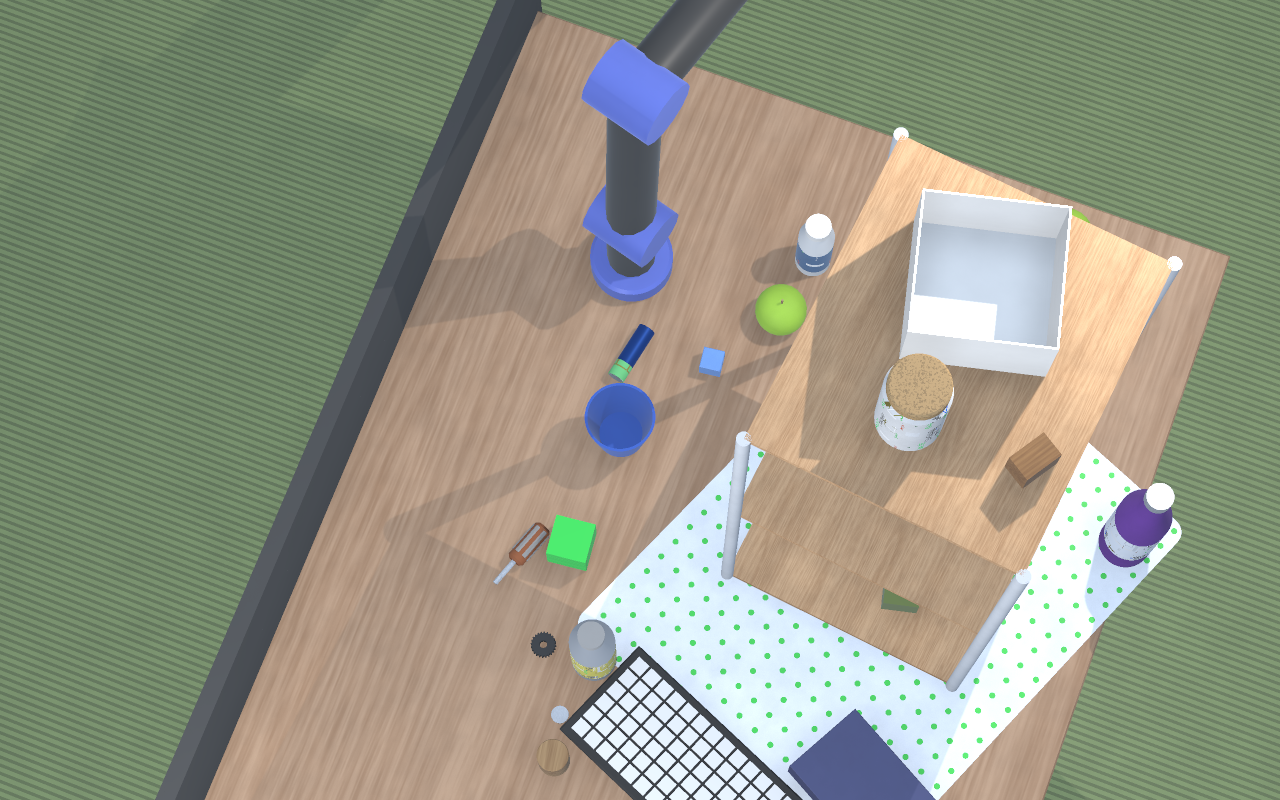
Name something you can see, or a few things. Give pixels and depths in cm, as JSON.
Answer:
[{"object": "coin", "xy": [559, 714], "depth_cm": 308.0}, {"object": "bottle", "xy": [1137, 525], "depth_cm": 296.9}]

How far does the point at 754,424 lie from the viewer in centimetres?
252.1

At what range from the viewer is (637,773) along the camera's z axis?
3.047 metres

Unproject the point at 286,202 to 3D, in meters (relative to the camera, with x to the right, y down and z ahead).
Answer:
(-0.507, -0.283, 3.905)

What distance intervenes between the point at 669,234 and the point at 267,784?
0.769 metres

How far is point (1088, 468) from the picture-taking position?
3152mm

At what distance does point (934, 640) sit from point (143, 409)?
1.292 m

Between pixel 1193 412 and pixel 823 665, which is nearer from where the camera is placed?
pixel 823 665

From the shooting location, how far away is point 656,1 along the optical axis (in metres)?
3.982

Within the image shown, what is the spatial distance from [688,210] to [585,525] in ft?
1.357

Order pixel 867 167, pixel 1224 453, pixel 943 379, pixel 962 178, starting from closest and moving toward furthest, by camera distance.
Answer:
1. pixel 943 379
2. pixel 962 178
3. pixel 867 167
4. pixel 1224 453

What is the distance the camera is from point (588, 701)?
3.071m

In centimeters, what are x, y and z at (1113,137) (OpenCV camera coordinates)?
(68.2, -37.8, 392.2)

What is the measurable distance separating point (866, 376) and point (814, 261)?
0.644 m

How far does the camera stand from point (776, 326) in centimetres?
315.5

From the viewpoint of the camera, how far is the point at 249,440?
3814 millimetres

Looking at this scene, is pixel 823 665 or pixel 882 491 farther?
pixel 823 665

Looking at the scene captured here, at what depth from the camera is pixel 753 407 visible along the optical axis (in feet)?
10.414
